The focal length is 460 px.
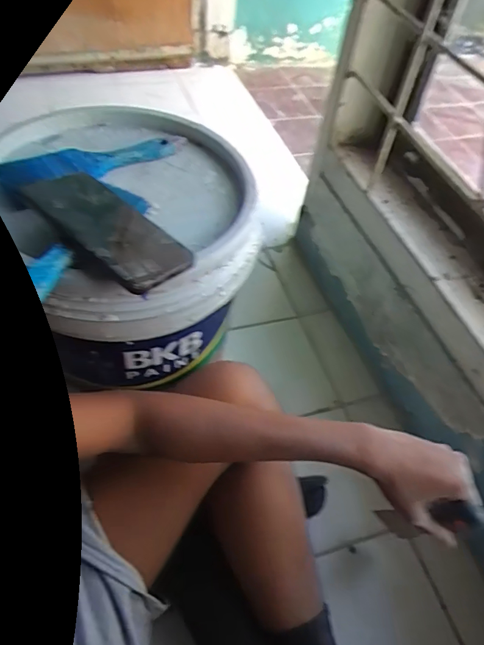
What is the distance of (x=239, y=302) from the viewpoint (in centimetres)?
97.8

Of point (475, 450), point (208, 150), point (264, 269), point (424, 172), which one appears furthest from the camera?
point (264, 269)

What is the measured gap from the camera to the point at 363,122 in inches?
31.86

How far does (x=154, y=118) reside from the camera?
1.865 feet

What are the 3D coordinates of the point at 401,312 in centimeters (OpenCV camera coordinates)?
(24.5, -1.5, 71.3)

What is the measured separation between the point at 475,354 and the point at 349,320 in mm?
280

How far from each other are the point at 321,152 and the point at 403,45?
7.81 inches

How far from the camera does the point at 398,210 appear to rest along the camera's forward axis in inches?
28.95

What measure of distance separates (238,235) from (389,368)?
0.495 metres

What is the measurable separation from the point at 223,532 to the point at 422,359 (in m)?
0.376

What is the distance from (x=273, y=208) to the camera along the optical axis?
4.217 feet

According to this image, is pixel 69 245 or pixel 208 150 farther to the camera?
pixel 208 150

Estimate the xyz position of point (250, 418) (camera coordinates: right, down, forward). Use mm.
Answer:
(8, 97, 469)

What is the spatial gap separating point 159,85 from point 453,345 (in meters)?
1.225

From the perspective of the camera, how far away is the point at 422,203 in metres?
0.746

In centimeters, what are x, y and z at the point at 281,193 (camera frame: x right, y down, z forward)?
(10.7, -35.1, 126.4)

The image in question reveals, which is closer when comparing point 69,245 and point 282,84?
point 69,245

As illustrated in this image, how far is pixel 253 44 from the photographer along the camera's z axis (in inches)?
61.48

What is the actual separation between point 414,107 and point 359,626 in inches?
29.57

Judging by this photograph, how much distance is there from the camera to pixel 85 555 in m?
0.458

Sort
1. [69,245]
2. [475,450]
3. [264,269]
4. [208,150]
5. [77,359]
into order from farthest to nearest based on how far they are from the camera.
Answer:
[264,269] → [475,450] → [208,150] → [77,359] → [69,245]

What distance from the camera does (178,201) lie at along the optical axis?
50.2cm

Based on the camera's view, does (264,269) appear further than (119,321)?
Yes
